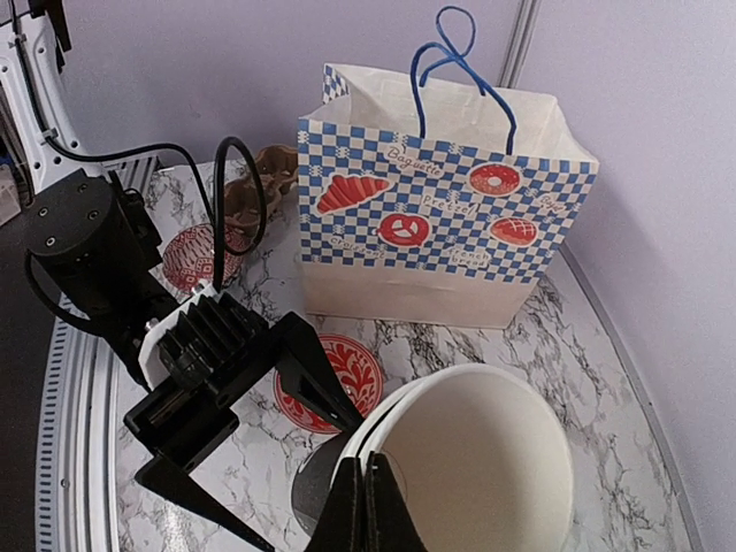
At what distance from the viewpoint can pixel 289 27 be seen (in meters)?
0.597

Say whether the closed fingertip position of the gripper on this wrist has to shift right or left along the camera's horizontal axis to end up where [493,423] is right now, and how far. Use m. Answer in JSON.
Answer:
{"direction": "right", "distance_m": 0.051}

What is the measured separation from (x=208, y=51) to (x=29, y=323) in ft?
1.807

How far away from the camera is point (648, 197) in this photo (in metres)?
0.466

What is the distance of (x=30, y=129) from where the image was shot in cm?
21.4

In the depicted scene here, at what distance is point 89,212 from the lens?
6.70 inches

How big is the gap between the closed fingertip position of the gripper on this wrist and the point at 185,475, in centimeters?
12.1

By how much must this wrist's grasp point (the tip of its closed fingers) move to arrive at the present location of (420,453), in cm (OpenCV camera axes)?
(2.3, 1.9, 4.9)

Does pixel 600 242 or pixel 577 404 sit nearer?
pixel 577 404

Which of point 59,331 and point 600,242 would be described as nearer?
point 59,331

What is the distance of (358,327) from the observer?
51.5cm

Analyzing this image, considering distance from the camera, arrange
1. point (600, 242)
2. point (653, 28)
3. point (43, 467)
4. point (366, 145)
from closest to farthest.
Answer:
point (366, 145), point (43, 467), point (653, 28), point (600, 242)

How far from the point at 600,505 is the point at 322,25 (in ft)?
2.787

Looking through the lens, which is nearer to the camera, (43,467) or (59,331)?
(43,467)

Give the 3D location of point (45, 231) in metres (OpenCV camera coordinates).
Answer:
(-0.163, -0.021, 0.161)

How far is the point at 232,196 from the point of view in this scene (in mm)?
613

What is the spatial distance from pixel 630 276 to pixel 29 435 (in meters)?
0.897

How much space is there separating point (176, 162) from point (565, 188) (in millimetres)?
708

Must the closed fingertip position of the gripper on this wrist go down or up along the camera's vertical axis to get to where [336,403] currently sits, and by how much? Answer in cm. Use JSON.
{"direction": "down", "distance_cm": 2.2}

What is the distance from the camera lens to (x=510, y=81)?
2.464ft

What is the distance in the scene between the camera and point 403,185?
0.359 meters

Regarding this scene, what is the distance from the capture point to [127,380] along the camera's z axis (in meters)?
0.439

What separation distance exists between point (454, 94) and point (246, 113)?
464 millimetres

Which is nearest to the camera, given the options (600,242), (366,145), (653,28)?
(366,145)

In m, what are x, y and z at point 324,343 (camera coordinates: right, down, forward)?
(-0.038, 0.079, 0.443)

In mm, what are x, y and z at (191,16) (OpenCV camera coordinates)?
(-287, -439, 540)

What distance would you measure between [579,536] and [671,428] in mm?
231
